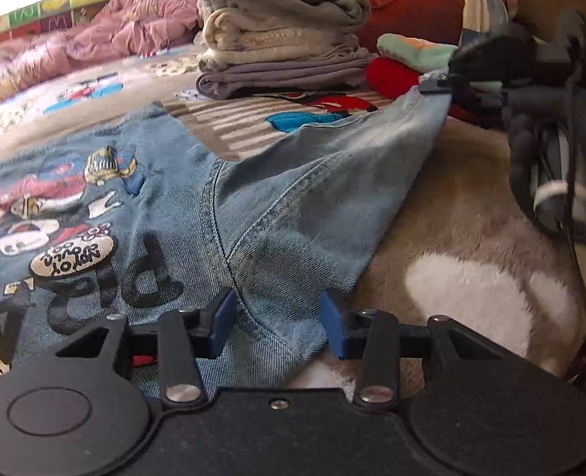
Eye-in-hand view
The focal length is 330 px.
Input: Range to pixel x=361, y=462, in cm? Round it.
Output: 4cm
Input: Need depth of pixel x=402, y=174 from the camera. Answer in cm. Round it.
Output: 22cm
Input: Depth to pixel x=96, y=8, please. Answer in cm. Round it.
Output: 107cm
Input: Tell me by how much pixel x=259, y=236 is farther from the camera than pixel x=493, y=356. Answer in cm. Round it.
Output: 10cm
